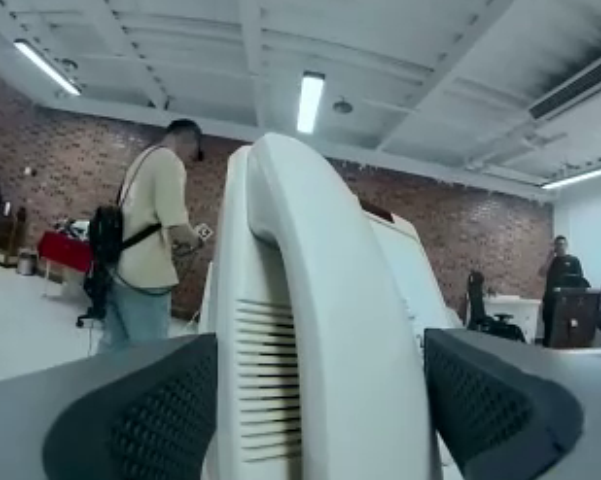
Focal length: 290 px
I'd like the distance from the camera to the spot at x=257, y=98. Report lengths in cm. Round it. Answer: 286cm
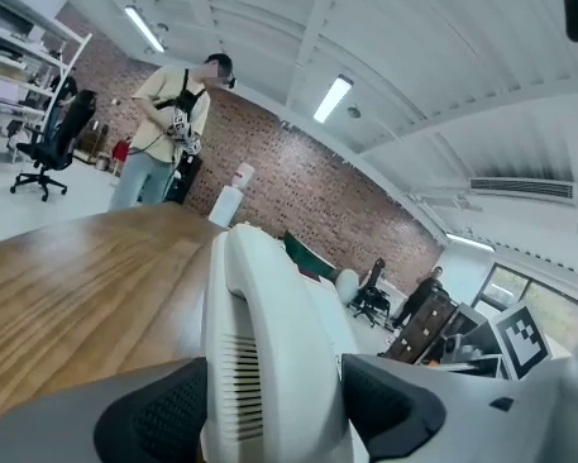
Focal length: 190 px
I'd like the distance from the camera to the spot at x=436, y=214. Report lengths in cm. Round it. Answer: 355cm
